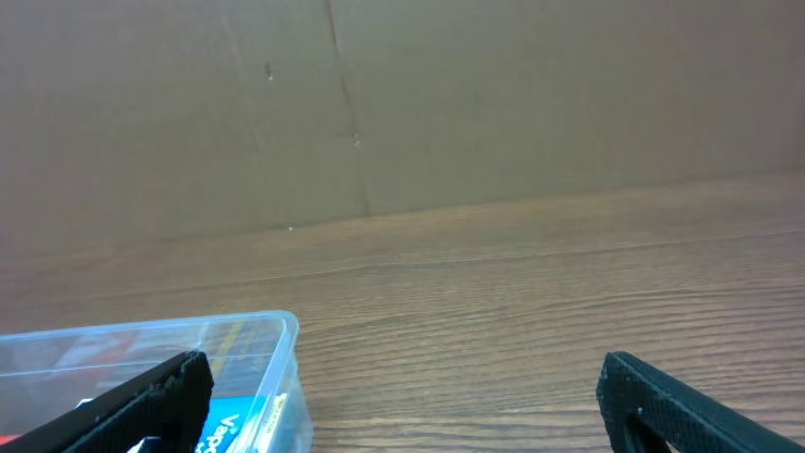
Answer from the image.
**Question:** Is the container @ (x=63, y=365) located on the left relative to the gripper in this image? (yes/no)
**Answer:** Yes

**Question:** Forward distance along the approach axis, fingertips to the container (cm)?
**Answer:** The along-axis distance from the fingertips to the container works out to 15.9 centimetres.

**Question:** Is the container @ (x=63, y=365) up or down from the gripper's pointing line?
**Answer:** To aim directly at the container @ (x=63, y=365), the end effector must shift, in its own frame, down.

